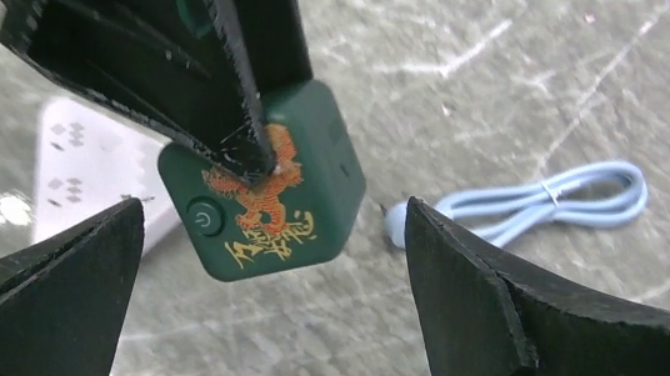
What's the approach-axis offset to the dark green cube adapter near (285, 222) from the fingertips?
Answer: 0.5 centimeters
How far does the hand need to go straight ahead to be even with the white power strip?
Answer: 12.8 centimeters
For alignment with the white power strip, is a left correction of the hand required?
Answer: Yes
